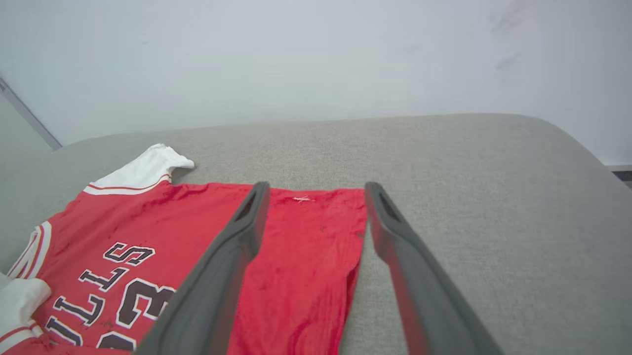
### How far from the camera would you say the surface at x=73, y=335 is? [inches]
8.4 in.

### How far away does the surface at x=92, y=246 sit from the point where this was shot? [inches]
11.1 in.

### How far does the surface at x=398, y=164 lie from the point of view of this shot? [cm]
32.0 cm.

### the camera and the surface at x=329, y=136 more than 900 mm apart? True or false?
False.

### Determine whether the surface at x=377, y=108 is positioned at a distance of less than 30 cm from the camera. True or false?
False.

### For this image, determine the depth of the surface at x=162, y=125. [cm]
75.7 cm.

